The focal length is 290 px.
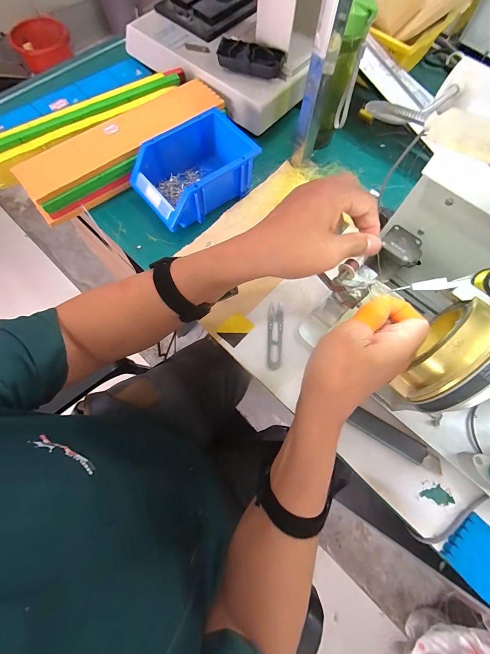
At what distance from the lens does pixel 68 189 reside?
0.445 meters

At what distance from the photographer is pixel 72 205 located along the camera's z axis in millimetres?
473

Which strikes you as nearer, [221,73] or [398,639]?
[221,73]

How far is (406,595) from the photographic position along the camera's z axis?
927mm

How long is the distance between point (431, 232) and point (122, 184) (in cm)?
48.6

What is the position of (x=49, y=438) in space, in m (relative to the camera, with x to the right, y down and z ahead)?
(-0.194, 0.110, 0.287)

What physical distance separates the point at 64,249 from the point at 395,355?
5.364ft

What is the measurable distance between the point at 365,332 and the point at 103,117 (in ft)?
1.878

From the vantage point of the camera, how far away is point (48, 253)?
1.442m

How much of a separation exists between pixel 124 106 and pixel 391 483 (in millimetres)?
728

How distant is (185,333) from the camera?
1125 mm

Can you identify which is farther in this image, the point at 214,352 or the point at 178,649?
the point at 214,352

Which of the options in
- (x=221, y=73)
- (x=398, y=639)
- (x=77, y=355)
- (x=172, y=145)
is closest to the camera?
(x=77, y=355)

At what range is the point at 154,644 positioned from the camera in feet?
0.706

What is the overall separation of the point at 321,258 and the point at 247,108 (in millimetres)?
444

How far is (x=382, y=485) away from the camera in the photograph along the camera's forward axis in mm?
368

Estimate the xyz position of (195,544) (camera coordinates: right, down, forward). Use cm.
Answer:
(-6.0, 26.1, 34.8)

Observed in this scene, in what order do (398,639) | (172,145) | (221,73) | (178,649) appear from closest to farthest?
1. (178,649)
2. (172,145)
3. (221,73)
4. (398,639)

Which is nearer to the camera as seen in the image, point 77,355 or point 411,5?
point 77,355

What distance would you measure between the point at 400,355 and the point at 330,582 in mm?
1062

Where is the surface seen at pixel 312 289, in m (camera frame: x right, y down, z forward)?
(0.105, -0.057, 0.447)

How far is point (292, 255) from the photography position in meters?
0.245

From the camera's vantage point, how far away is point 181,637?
0.238 meters
